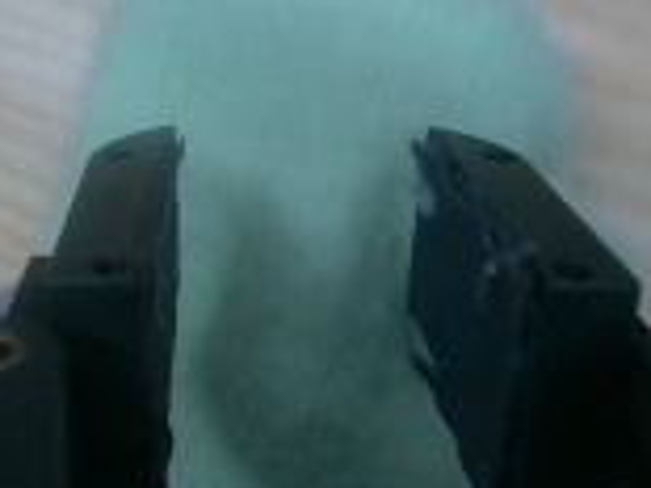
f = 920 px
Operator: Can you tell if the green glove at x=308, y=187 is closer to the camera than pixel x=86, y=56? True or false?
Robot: true
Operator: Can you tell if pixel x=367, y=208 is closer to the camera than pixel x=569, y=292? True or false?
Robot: false
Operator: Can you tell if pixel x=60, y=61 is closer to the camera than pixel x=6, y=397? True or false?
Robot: false
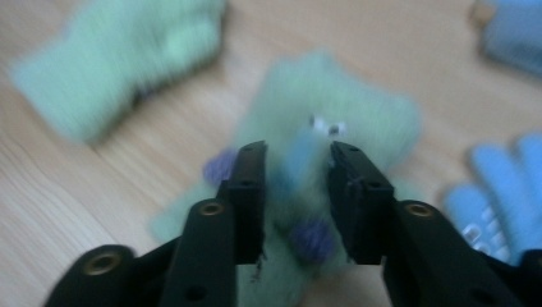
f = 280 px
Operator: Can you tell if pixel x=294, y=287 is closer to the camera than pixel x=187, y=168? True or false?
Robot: true
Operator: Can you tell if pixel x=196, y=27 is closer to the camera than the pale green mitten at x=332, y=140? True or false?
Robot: false
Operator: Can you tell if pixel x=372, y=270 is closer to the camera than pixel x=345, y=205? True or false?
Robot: false
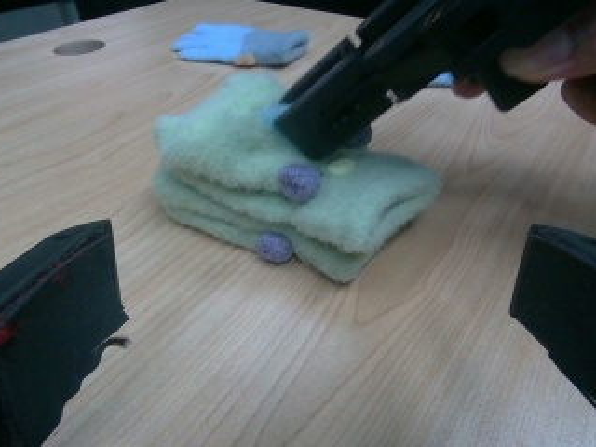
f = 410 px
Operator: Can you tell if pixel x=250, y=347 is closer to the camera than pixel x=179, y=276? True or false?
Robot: true
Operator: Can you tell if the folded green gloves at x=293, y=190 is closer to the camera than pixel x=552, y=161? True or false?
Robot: true
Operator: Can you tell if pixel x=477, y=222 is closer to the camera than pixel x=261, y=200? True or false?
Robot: false
